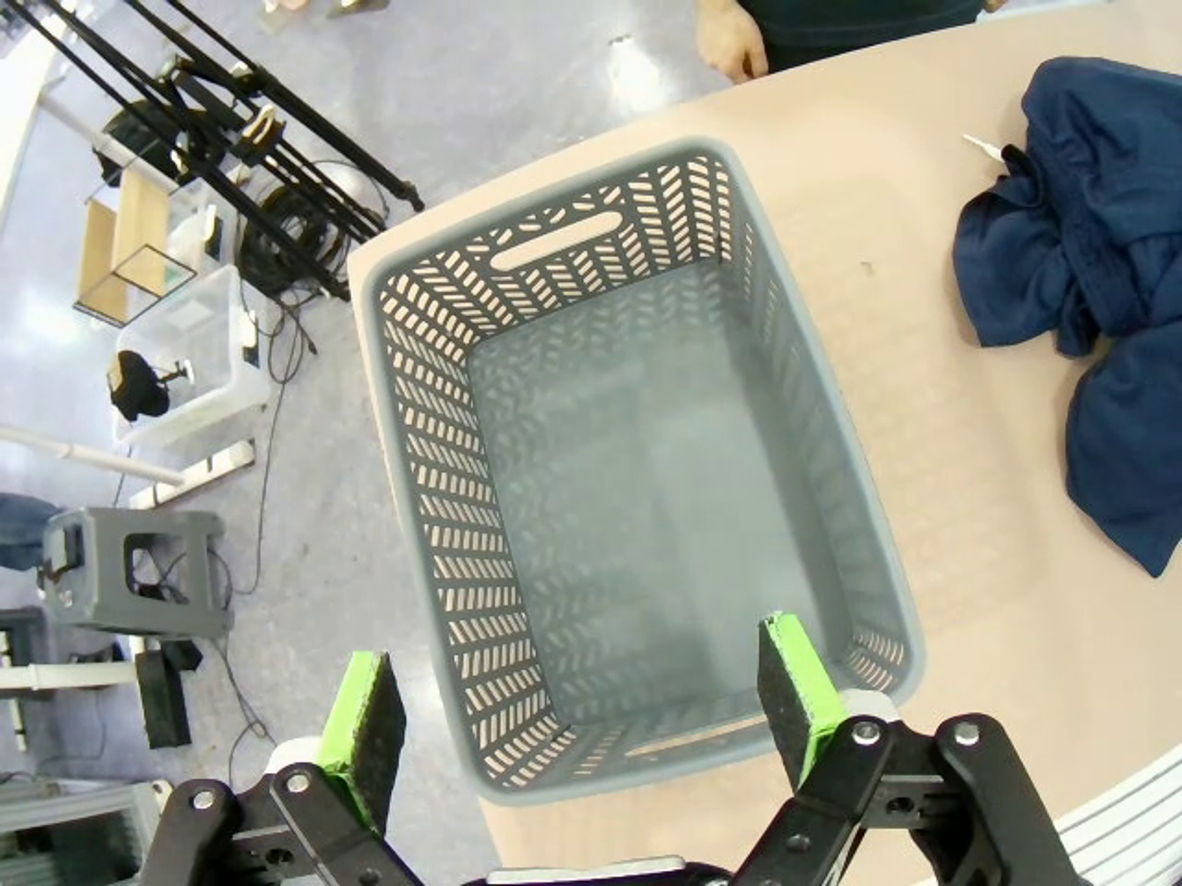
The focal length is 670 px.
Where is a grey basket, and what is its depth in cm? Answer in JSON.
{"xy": [630, 475], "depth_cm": 43.2}
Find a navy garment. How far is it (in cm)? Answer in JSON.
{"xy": [1068, 248], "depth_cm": 34.8}
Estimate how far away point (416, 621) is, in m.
1.40
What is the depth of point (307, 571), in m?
1.50
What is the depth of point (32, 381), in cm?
213.8
